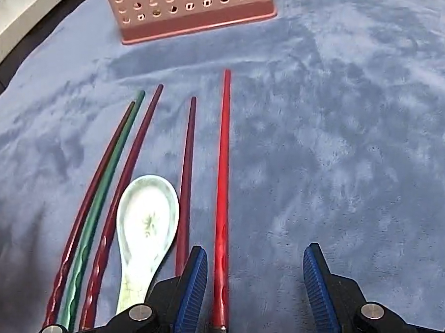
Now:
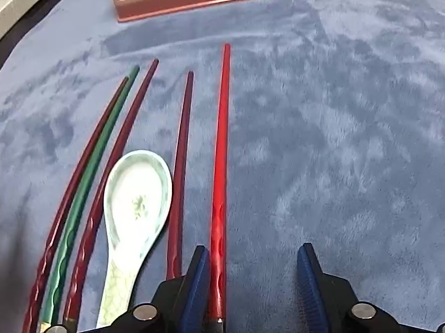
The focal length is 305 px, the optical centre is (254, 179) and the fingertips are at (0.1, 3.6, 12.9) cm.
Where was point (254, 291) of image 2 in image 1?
[253, 302]
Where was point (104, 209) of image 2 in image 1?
[117, 227]
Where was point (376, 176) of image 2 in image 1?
[365, 196]
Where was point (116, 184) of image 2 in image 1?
[127, 205]
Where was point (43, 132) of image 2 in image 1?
[54, 152]
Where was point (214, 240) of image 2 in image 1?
[218, 256]
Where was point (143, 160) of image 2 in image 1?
[152, 183]
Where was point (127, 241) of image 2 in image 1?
[139, 257]
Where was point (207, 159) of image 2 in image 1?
[210, 182]
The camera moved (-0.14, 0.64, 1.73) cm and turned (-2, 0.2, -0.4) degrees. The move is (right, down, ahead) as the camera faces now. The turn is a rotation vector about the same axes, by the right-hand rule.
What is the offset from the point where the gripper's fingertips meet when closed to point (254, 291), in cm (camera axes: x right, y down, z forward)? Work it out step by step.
Match in image 1: (253, 302)
Lens distortion: small
Without the rotation = (253, 302) rotated by (2, -0.2, 0.4) degrees = (251, 290)
Disparity in x = 251 - 254 = -3 px, too small to triangulate
Estimated depth ~ 13.8 cm
Right of the camera ~ 0.0 cm
Down from the camera ~ 5.3 cm
Offset = (right, down, depth) - fingertips = (0.0, 5.3, 13.8) - (0.1, 3.6, 12.9) = (-0.1, 1.7, 0.9) cm
Is that point where the fingertips would close? no
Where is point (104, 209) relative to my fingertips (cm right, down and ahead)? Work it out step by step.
Match in image 1: (117, 227)
Lens distortion: too large to triangulate
Estimated depth ~ 14.9 cm
Right of the camera ~ -8.0 cm
Down from the camera ~ 1.6 cm
Offset = (right, down, depth) - fingertips = (-8.0, 1.6, 14.9) - (0.1, 3.6, 12.9) = (-8.1, -2.0, 2.0) cm
Is that point where the fingertips would close? no
